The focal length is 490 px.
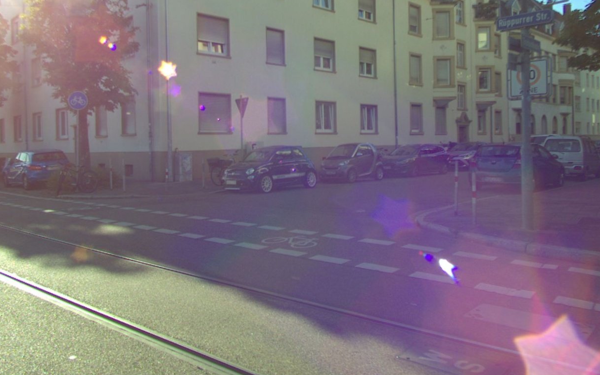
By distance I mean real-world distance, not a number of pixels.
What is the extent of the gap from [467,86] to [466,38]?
139 inches

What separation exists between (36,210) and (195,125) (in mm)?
8398

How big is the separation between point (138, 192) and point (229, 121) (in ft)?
19.8

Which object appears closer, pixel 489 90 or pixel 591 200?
pixel 591 200

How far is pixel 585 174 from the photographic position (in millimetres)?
19259

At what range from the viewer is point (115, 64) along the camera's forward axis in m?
15.7

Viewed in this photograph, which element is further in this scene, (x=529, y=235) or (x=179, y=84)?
(x=179, y=84)

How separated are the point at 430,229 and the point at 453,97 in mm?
27529

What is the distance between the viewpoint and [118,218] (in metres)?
10.2

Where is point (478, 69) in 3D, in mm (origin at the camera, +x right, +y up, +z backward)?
(13723, 8912, -38842)

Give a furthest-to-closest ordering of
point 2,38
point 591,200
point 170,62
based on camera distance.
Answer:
point 2,38 → point 170,62 → point 591,200

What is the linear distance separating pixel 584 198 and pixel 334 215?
6216 millimetres

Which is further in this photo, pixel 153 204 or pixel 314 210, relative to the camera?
pixel 153 204

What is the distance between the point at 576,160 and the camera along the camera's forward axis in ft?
63.0

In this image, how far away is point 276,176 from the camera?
1576 centimetres

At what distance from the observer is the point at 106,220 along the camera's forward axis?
9.99 meters

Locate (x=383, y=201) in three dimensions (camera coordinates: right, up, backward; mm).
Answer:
(2143, -334, -13196)

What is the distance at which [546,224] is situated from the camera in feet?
27.4

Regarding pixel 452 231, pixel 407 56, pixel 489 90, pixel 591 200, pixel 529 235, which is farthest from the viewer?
pixel 489 90

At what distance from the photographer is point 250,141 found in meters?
21.8

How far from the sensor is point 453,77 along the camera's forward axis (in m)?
33.9

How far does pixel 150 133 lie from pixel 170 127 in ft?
3.02

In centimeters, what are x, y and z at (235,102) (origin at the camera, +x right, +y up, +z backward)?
(-281, 357, -2101)
